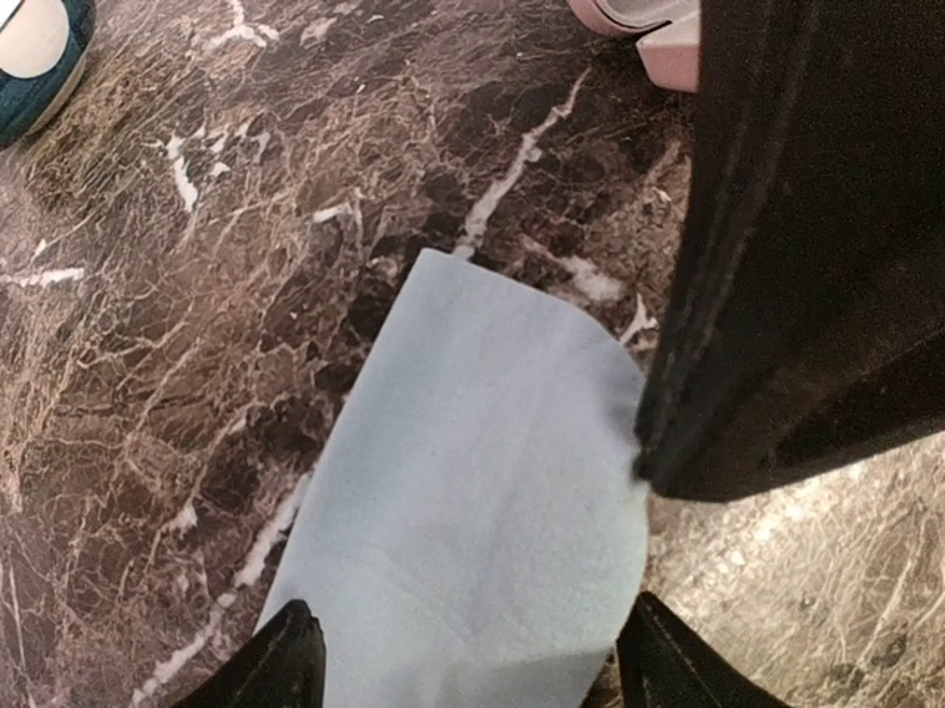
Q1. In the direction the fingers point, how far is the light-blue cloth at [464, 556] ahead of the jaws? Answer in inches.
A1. 0.6 inches

